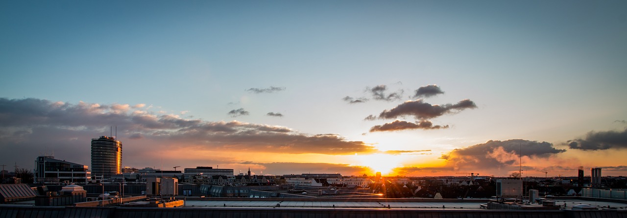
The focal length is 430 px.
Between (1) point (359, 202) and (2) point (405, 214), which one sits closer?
(2) point (405, 214)

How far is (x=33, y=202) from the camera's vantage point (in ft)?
163

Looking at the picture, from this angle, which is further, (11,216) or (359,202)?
(359,202)

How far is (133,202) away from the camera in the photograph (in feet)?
152

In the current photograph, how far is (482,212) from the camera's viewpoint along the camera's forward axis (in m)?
33.9

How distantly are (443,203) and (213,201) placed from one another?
26.5 meters

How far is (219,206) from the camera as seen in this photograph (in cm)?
4200

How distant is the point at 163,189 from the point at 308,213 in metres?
22.5

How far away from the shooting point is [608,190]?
5344 centimetres

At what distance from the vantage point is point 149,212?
34.3 meters

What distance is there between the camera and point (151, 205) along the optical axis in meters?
37.7

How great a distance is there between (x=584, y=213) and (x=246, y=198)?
34.6 metres

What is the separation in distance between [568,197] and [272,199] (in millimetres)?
37579

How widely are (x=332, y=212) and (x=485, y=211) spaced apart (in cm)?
1212

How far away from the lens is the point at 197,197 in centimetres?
5441

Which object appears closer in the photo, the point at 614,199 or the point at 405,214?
the point at 405,214

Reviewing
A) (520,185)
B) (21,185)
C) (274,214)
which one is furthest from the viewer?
(21,185)

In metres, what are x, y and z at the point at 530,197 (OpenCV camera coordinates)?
(21.99, 8.95, 43.41)

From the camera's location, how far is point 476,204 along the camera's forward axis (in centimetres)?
4728

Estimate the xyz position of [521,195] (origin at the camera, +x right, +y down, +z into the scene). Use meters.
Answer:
(22.01, 9.13, 45.28)

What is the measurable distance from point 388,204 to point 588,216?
1664 cm

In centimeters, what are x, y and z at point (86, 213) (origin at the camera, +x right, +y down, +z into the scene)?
(-1819, 836, 3444)

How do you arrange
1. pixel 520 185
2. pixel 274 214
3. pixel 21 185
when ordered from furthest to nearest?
pixel 21 185 → pixel 520 185 → pixel 274 214
